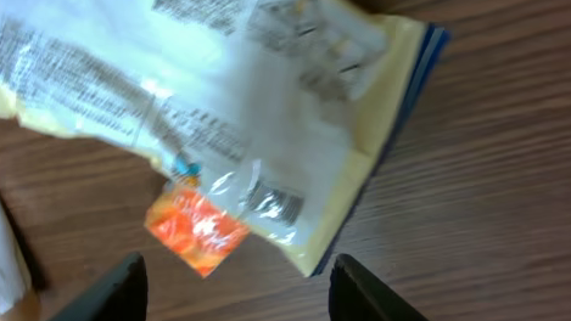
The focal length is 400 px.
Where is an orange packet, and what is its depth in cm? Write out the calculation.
Position in the image: (186, 223)
Opposite edges: (160, 197), (228, 254)
Span in the image = √((228 − 160)² + (254 − 197)²) = 89 px
Actual span ≈ 5.2 cm
Distance = focal length × actual span ÷ span in the image = 400 × 5.2 ÷ 89 = 23.4 cm
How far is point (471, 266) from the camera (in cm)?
23.7
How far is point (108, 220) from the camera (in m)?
0.278
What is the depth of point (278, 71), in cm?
16.3
